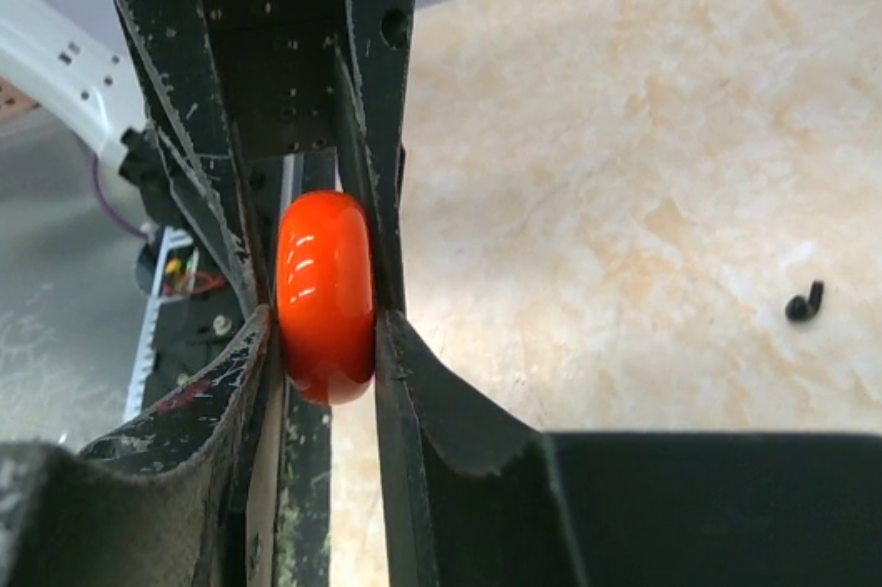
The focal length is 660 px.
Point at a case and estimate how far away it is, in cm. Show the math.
Location: (324, 294)
Edges: (325, 190), (325, 404)
Span in the image = 404 - 190 = 214 px
Actual span ≈ 4.6 cm
Distance = focal length × actual span / span in the image = 660 × 4.6 / 214 = 14.2 cm
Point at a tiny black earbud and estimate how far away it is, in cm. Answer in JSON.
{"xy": [806, 306], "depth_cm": 36.9}
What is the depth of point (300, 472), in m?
0.441
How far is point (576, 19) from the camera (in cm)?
59.0
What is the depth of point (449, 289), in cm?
47.1
